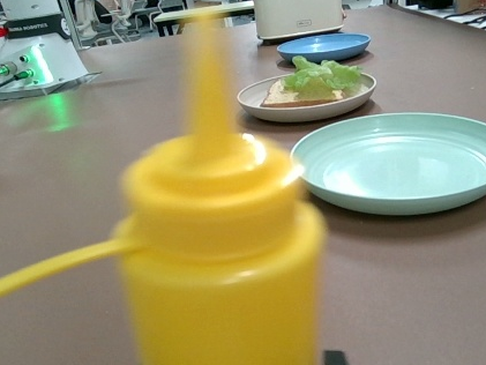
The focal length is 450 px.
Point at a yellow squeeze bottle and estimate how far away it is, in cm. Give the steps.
Position in the image: (221, 272)
Endpoints: (121, 260), (319, 260)
Apparent size = 319 - 121 = 198 px
Actual size: about 4.1 cm
Distance = focal length * actual size / apparent size = 450 * 4.1 / 198 = 9.3 cm
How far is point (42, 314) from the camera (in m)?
0.30
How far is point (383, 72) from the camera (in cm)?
76.5
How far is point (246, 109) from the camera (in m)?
0.60
